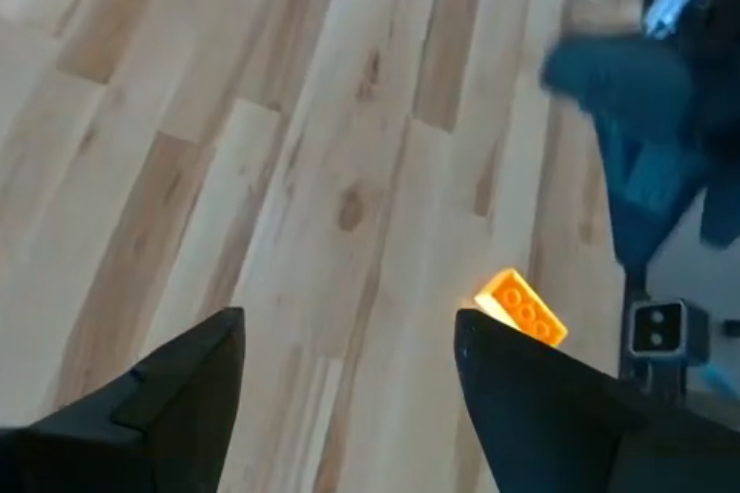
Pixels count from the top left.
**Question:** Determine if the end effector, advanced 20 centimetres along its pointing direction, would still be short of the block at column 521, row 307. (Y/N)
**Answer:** Y

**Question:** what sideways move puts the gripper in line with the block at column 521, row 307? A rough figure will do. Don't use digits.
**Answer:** fifteen centimetres right

